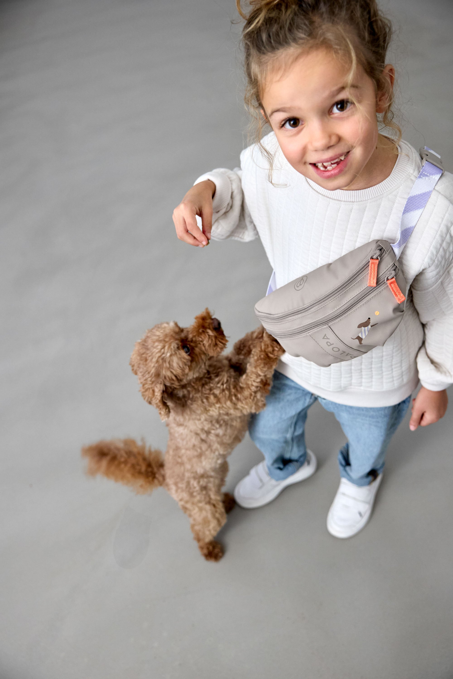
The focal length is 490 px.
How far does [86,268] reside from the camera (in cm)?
212

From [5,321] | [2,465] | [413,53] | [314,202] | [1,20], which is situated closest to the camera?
[314,202]

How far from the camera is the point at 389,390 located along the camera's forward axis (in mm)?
1019

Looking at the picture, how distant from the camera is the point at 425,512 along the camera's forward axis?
55.4 inches

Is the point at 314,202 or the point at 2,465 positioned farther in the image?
the point at 2,465

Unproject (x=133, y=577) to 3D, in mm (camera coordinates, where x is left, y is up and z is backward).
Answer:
(271, -694, -1429)

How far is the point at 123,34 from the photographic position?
3137 mm

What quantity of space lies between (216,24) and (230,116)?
93 cm

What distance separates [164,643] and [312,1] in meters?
1.46

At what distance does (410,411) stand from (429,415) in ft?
2.02

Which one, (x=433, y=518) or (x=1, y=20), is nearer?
(x=433, y=518)

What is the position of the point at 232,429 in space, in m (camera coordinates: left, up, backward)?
(-0.01, -0.23, -1.25)

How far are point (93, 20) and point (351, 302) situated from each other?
11.3ft

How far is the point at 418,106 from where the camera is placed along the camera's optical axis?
2.30 m

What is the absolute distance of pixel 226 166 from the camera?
2.26 metres

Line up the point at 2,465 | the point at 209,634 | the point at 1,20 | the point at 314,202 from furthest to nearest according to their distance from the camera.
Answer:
1. the point at 1,20
2. the point at 2,465
3. the point at 209,634
4. the point at 314,202

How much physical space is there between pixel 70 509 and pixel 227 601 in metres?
0.57

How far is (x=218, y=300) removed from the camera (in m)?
1.90

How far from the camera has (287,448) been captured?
4.52ft

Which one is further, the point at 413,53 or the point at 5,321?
the point at 413,53

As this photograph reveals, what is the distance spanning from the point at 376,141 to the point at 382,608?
1.18 meters

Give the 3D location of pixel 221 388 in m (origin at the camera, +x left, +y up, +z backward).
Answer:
(0.01, -0.12, -1.16)

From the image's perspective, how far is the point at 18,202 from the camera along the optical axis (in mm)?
2408
